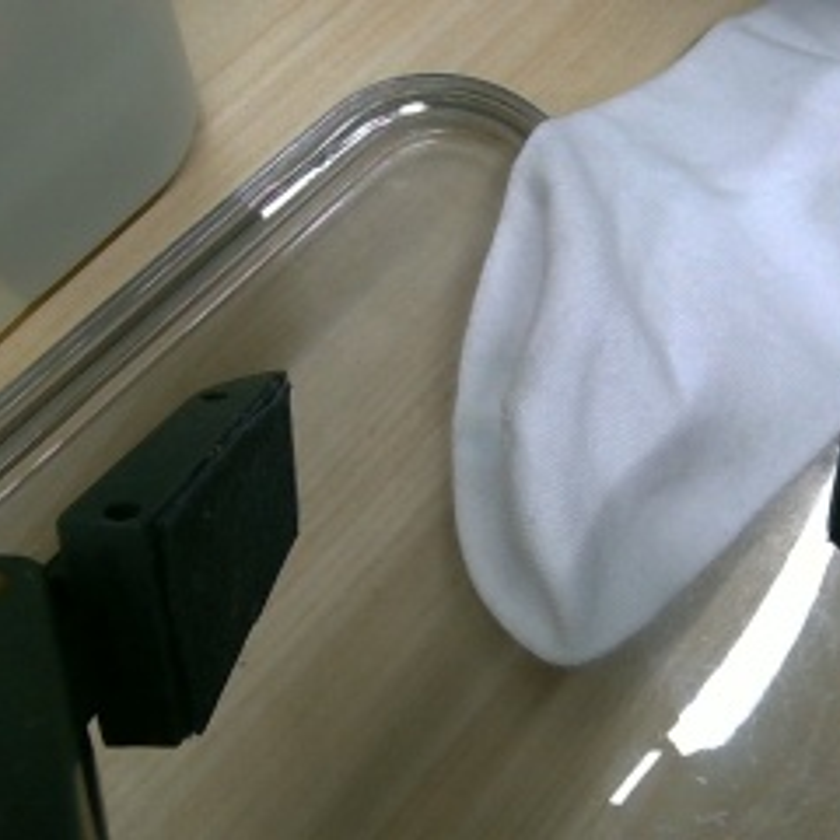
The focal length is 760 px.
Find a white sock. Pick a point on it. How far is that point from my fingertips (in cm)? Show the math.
Where the fingertips would meet: at (581, 434), depth ≈ 11.2 cm
White sock: at (757, 215), depth ≈ 15.0 cm
Forward = object depth - fingertip depth = 15.0 - 11.2 = 3.8 cm
Right of the fingertips ≈ 3.8 cm
Down from the fingertips ≈ -4.3 cm
Straight-line distance = √(forward² + right² + down²) = √(3.8² + 3.8² + (-4.3)²) = 6.9 cm
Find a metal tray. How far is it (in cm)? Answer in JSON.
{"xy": [768, 726], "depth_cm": 13.7}
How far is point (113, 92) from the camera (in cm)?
11.5
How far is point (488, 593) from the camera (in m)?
0.12
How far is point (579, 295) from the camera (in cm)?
12.9
